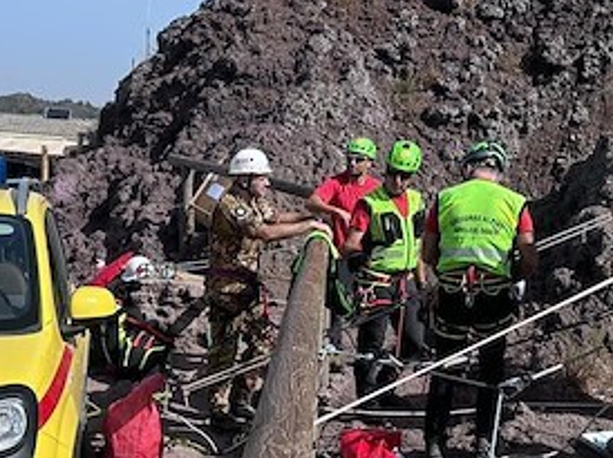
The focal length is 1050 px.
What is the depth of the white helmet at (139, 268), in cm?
953.9
